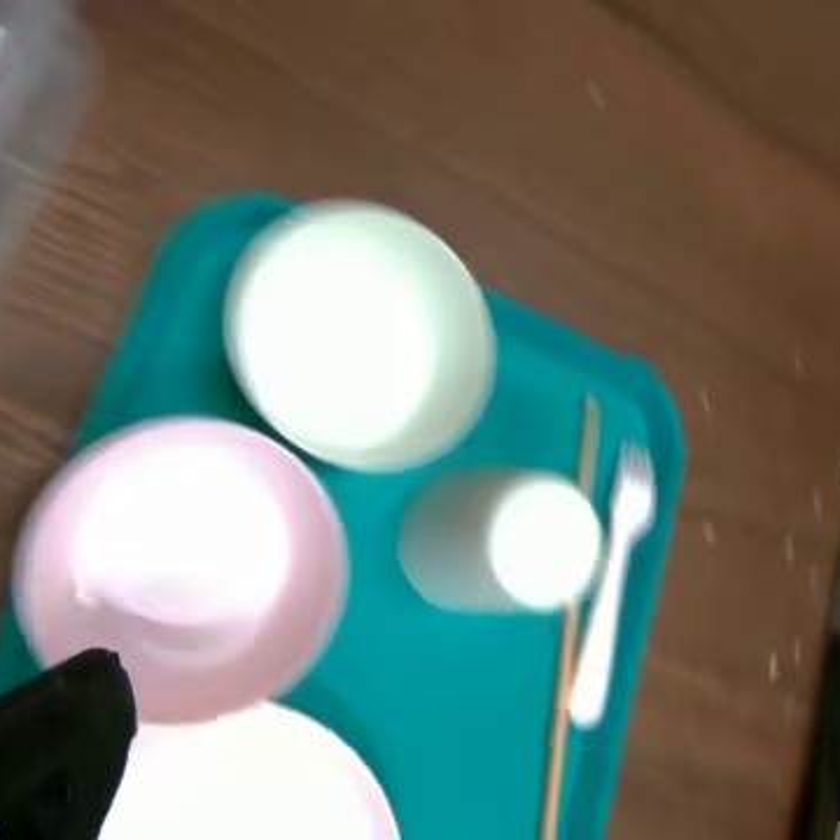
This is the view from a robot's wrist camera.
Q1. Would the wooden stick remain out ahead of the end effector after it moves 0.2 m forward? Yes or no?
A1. Yes.

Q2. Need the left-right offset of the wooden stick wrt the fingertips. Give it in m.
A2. Right by 0.062 m.

